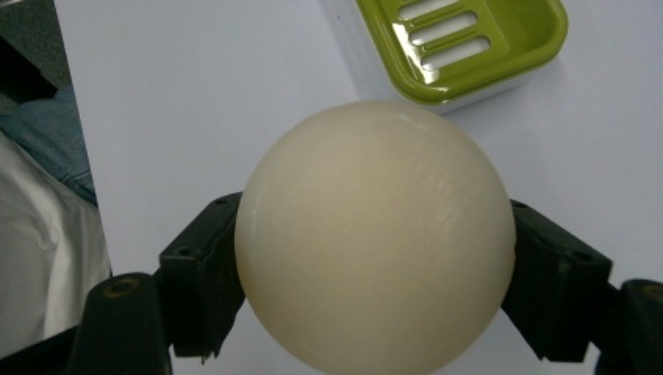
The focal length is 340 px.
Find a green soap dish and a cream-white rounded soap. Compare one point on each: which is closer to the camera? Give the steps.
Green soap dish: at (457, 46), depth ≈ 19.7 cm
Cream-white rounded soap: at (376, 232), depth ≈ 7.0 cm
Compare the depths: 7.0 < 19.7
Closer to the camera: cream-white rounded soap
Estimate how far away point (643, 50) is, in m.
0.201
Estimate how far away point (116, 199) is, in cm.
20.3
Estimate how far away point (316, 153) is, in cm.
7.3
